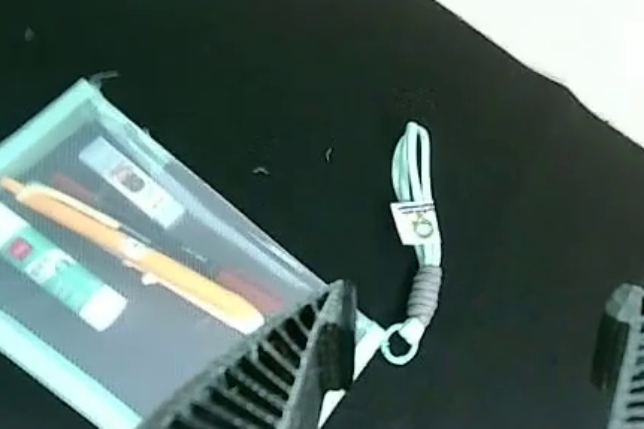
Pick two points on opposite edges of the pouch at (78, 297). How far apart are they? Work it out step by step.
True size ≈ 13.3 cm
Endpoints: (19, 366), (189, 171)
Size in the image = √((189 - 19)² + (366 - 171)²) = 259 px
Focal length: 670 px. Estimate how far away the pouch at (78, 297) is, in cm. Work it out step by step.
Depth = focal length × true size / size in the image = 670 × 13.3 / 259 = 34.4 cm
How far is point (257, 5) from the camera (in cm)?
45.6
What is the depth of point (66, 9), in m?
0.404
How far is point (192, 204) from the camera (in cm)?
39.0
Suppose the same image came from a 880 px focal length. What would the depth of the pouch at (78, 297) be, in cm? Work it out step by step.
Depth = focal length × true size / size in the image = 880 × 13.3 / 259 = 45.2 cm
